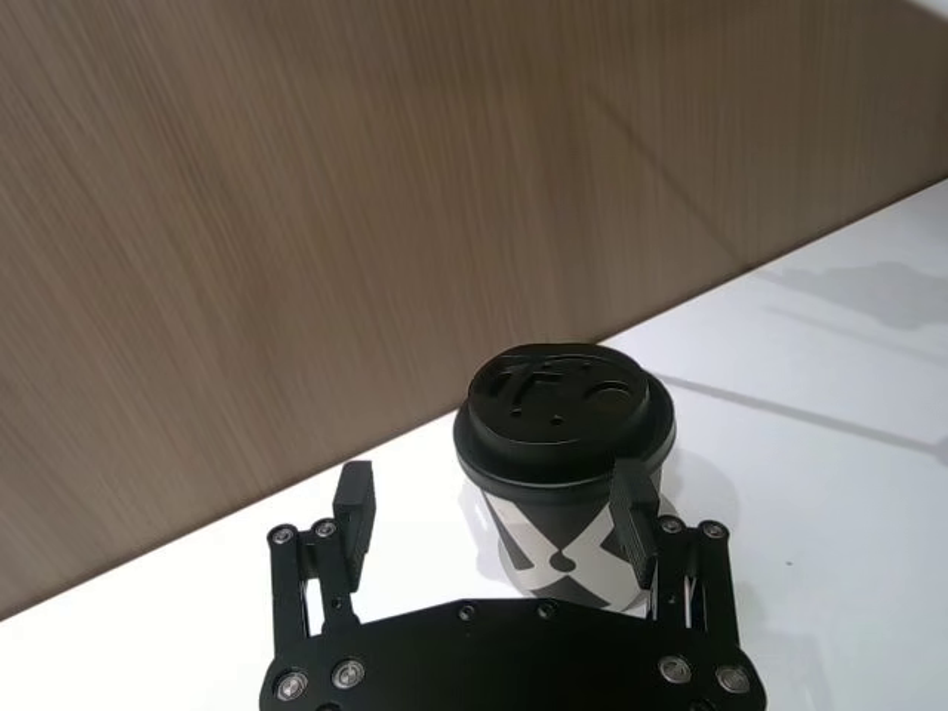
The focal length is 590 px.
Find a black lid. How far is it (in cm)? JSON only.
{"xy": [551, 411], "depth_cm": 21.4}
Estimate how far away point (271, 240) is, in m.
0.325
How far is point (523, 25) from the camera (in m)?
0.341
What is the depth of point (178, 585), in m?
0.329
